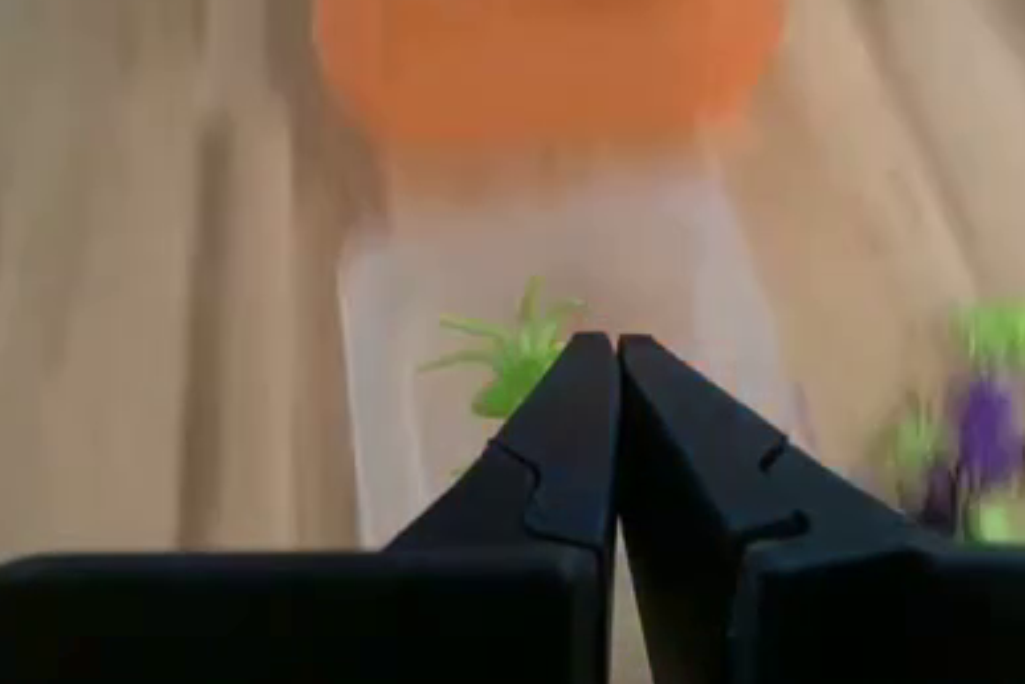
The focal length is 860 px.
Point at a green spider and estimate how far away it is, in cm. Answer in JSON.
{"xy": [1015, 332], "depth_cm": 31.5}
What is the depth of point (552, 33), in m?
0.406
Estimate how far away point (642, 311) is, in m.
0.332
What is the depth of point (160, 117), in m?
0.400
